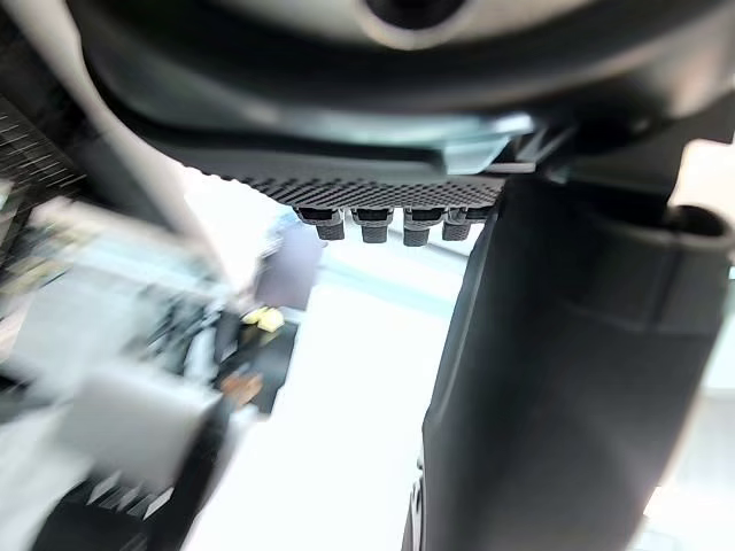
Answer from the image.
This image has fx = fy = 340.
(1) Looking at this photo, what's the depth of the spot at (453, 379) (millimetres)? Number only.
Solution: 69
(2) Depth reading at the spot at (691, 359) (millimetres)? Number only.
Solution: 45
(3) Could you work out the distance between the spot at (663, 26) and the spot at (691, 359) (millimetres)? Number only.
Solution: 41
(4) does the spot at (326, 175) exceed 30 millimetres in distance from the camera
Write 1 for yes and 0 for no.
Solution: 1
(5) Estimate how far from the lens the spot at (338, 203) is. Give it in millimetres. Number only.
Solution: 97
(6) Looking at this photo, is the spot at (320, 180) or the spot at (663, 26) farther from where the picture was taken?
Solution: spot at (320, 180)
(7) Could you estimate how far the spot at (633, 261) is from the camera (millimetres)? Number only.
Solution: 43
